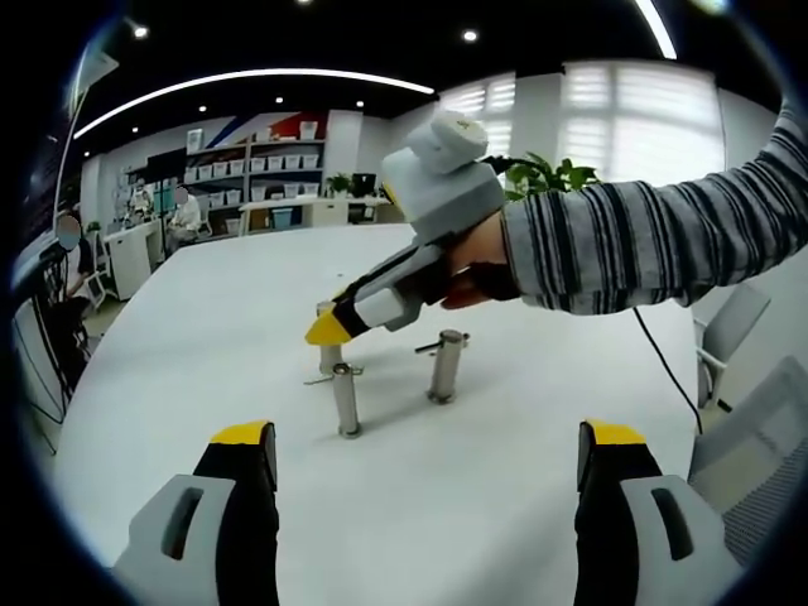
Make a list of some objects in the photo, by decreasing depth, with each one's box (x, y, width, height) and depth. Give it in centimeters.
1. white storage bin: [303, 183, 16, 13]; 424.5 cm
2. white storage bin: [284, 183, 15, 15]; 409.8 cm
3. white storage bin: [302, 154, 17, 15]; 406.9 cm
4. white storage bin: [284, 154, 16, 15]; 391.3 cm
5. white storage bin: [299, 121, 19, 19]; 383.0 cm
6. white storage bin: [266, 157, 17, 13]; 374.4 cm
7. white storage bin: [250, 158, 16, 15]; 359.3 cm
8. green potted plant: [326, 173, 25, 25]; 291.2 cm
9. green potted plant: [505, 153, 95, 48]; 78.9 cm
10. metal cylinder: [317, 300, 26, 75]; 23.0 cm
11. metal cylinder: [427, 330, 38, 74]; 22.1 cm
12. metal cylinder: [332, 362, 29, 77]; 16.0 cm

